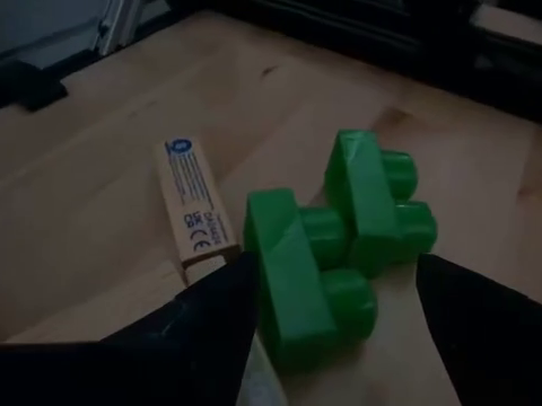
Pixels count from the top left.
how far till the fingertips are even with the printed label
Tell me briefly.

It's 5.6 cm.

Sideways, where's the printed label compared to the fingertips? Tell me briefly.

I'd say 6.4 cm left.

